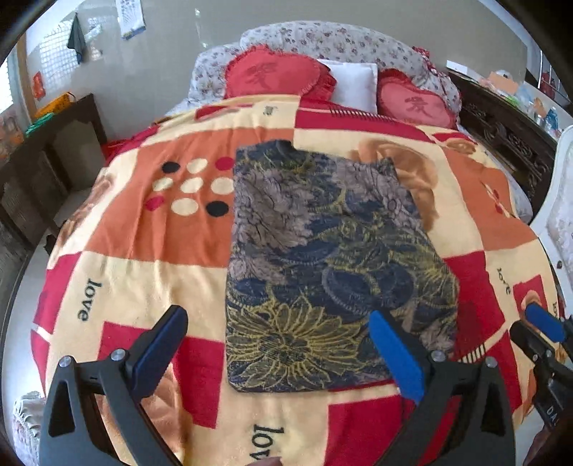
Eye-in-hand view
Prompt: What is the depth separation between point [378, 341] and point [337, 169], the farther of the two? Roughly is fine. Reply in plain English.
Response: The difference in camera distance, point [337, 169] minus point [378, 341], is 18 cm.

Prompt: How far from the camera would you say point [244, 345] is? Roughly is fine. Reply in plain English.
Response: The distance between the lens and point [244, 345] is 16 cm.

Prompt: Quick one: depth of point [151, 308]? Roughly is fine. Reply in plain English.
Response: Point [151, 308] appears at a camera distance of 20 cm.

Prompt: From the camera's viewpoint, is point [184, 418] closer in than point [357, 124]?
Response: Yes.

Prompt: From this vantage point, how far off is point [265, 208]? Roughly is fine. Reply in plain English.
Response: In this image, the depth of point [265, 208] is roughly 24 cm.

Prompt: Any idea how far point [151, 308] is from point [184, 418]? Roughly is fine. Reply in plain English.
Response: The distance of point [151, 308] from point [184, 418] is about 12 cm.

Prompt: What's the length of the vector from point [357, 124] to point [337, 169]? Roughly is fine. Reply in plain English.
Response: The segment joining point [357, 124] and point [337, 169] has a length of 18 cm.

